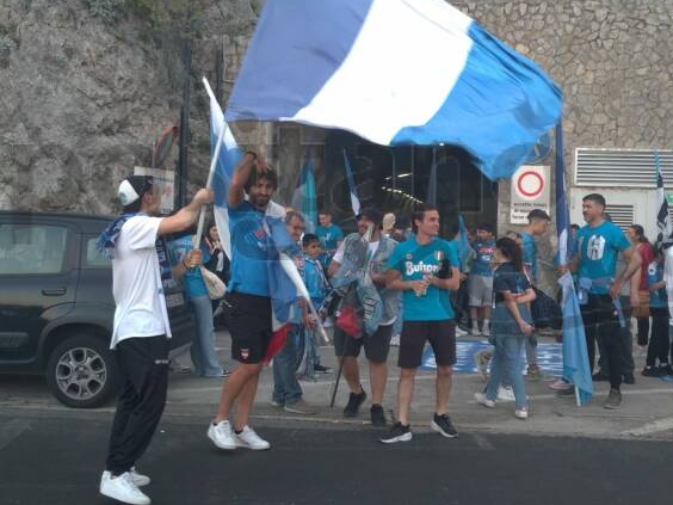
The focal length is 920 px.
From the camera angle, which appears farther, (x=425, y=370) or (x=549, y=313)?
(x=425, y=370)

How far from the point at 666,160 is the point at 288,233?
935 cm

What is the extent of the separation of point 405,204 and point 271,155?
2.42m

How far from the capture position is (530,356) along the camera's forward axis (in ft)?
30.8

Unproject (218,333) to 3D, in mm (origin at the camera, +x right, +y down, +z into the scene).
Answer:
(-1693, 1170, 13405)

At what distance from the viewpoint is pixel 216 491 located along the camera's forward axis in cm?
570

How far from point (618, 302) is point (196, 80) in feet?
29.3

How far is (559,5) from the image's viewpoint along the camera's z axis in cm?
1466

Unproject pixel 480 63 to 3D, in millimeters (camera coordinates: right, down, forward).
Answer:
(1064, -1394, 6694)

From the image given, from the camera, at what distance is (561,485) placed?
5.92 meters

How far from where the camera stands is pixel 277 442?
7.03m

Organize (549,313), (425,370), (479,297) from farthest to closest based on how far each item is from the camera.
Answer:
(479,297)
(425,370)
(549,313)

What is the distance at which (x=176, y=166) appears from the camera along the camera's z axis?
1521 cm

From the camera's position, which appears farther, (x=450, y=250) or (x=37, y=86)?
(x=37, y=86)

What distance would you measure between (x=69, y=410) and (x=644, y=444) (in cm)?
488

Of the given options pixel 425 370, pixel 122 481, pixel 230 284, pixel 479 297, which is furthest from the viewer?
pixel 479 297

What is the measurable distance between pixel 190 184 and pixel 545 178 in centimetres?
595

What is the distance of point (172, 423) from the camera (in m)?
7.73

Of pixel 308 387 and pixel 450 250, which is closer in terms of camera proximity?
pixel 450 250

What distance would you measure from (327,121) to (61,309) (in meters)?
3.71

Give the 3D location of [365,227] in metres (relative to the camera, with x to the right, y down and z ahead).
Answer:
(0.31, -0.26, 9.52)

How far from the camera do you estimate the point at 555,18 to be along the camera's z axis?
1468cm

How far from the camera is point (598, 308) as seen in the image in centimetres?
900
